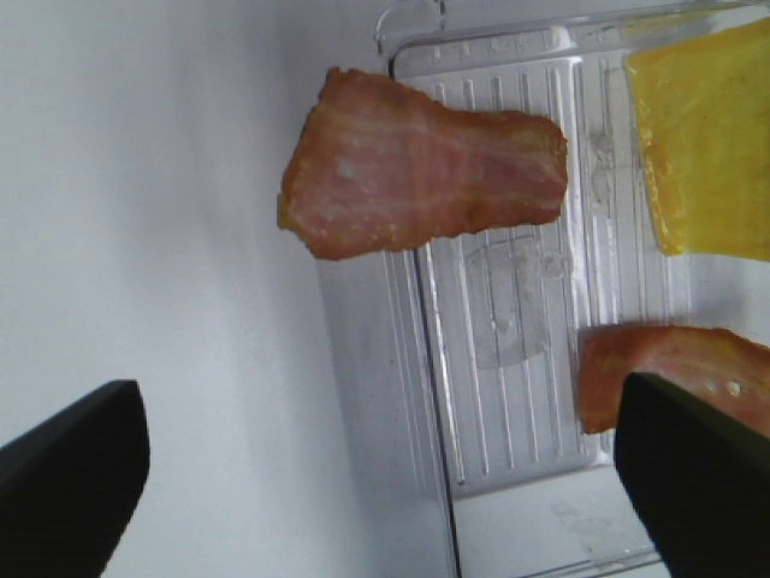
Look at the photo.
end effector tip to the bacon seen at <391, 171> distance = 7 cm
